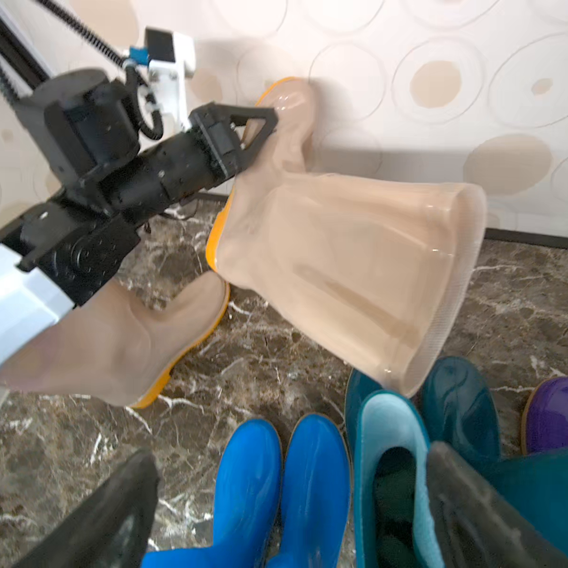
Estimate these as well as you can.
Input: To tow the beige boot seen at 110,351 over to the bright blue rain boot seen at 246,493, which way should the robot drag it, left or right?
Output: Right.
Input: To slide the beige boot seen at 110,351 to the nearest side edge of the photo, which way should it move, right or left?
Output: Left.
Input: Which direction, left or right, in the camera's frame, would you tell someone to slide the gripper so it sits level with the bright blue rain boot seen at 246,493 side to side?
Output: Left.
Input: After turning the picture upside down, would the beige boot seen at 110,351 end up nearer the bottom edge than the bright blue rain boot seen at 246,493?
Output: Yes.
